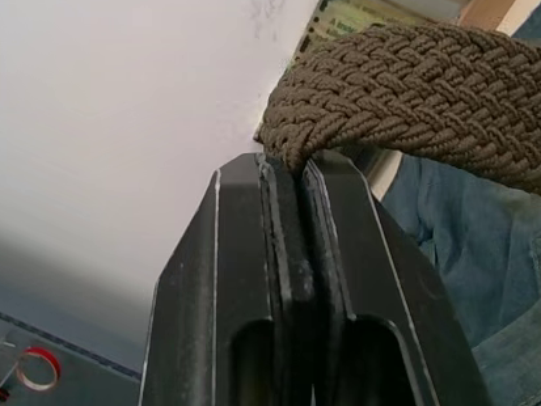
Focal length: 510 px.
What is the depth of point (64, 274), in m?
0.964
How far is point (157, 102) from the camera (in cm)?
77.3
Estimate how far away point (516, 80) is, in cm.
8.8
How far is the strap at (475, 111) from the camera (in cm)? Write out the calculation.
Actual span ≈ 2.5 cm
Edge pixels: (467, 171), (486, 32)
Span in the image = √((486 - 467)² + (171 - 32)²) = 140 px
Distance = focal length × actual span / span in the image = 510 × 2.5 / 140 = 9.1 cm
